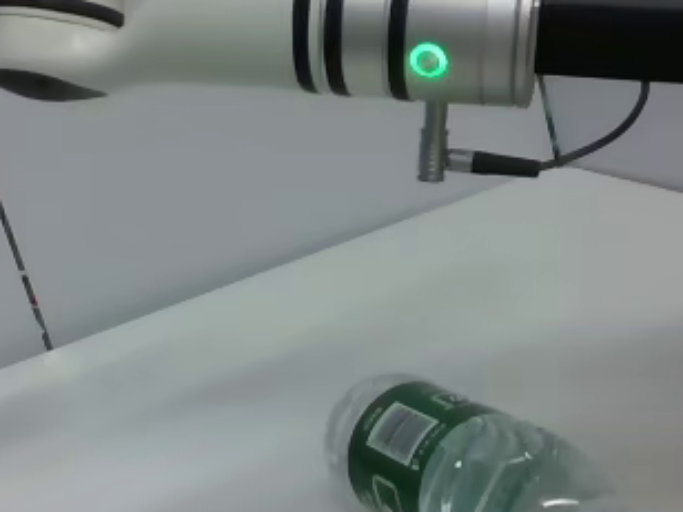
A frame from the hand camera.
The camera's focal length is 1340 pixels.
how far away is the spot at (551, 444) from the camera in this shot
About 48.6 centimeters
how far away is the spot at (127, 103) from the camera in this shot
About 90.6 centimeters
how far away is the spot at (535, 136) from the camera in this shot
About 101.1 centimeters
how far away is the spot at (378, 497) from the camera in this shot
About 53.0 centimeters
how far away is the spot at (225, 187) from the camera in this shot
About 94.3 centimeters
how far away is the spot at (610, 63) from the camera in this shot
About 47.6 centimeters
